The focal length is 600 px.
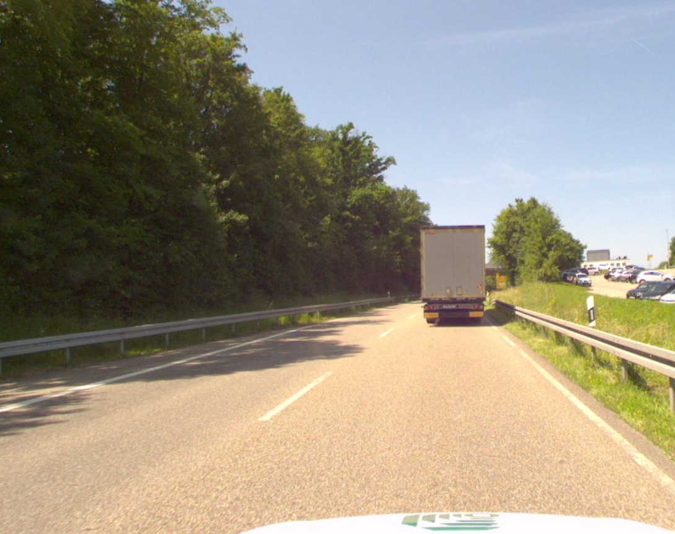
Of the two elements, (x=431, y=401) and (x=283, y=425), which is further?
(x=431, y=401)

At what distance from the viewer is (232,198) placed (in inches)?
1376

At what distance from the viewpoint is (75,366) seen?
16042mm

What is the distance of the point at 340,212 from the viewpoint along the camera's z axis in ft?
191

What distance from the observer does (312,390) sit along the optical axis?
30.4ft

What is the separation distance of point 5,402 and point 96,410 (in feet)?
6.77

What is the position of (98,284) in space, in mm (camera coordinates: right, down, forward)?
(-8329, 670, 23673)

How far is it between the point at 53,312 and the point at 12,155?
16.7 feet

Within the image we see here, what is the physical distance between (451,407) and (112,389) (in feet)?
19.5

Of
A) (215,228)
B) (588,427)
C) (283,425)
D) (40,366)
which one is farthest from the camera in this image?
(215,228)

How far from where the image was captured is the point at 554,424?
20.5ft

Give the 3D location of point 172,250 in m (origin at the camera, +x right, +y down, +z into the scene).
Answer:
(-6.17, -0.61, 25.30)

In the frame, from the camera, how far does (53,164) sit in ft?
74.5

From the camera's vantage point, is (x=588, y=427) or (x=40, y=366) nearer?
(x=588, y=427)

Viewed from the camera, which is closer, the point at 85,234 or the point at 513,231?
the point at 85,234

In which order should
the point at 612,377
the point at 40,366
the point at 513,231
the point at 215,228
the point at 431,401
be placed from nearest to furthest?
the point at 431,401 < the point at 612,377 < the point at 40,366 < the point at 215,228 < the point at 513,231

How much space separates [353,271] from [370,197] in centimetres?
778

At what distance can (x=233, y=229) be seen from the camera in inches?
1370

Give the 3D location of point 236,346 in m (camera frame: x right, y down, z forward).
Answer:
(-2.72, 2.29, 18.20)

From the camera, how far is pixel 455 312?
25.2 meters

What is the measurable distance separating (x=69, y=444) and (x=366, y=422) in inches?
119

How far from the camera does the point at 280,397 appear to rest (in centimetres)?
874

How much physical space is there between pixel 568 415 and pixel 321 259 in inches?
1810
